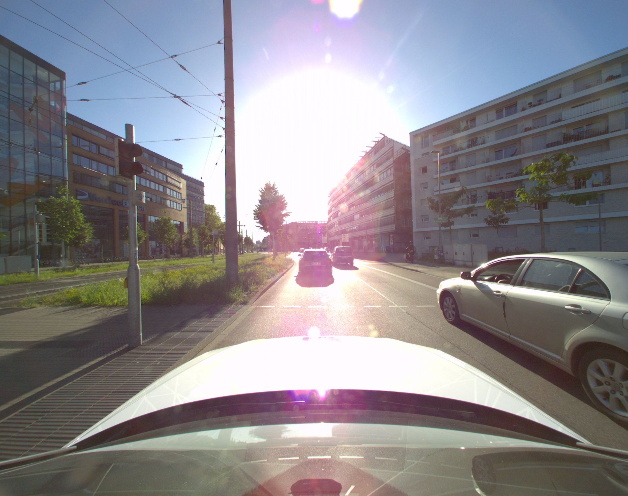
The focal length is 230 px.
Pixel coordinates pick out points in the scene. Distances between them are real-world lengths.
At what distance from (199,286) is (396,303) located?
6.16 m

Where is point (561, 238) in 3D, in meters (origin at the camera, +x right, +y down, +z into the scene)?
(29.81, -1.03, 28.87)

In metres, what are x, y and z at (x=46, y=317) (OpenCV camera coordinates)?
(-6.39, 1.65, 5.52)

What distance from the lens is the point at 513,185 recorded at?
32283mm

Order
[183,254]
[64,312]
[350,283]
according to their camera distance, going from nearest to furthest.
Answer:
[64,312], [350,283], [183,254]

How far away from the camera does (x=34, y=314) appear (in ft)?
19.2

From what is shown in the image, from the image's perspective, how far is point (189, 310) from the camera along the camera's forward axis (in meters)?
5.99

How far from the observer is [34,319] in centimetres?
534

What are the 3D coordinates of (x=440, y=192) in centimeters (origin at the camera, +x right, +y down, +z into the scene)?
(1969, -864, 3800)

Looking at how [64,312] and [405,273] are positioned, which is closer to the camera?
[64,312]

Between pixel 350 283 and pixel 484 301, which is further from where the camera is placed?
pixel 350 283

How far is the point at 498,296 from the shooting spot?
134 inches

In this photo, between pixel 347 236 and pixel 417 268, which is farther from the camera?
pixel 347 236

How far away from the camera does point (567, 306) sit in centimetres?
244

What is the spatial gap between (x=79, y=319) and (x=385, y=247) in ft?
159

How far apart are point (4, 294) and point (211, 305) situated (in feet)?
32.6

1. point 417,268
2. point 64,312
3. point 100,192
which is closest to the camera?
point 64,312

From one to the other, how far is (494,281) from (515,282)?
295mm

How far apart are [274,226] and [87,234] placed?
2940cm

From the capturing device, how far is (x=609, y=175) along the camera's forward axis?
26.0 meters

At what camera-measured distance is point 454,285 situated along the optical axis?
4699 millimetres

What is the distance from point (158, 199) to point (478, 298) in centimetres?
7085

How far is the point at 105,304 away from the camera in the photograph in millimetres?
6537
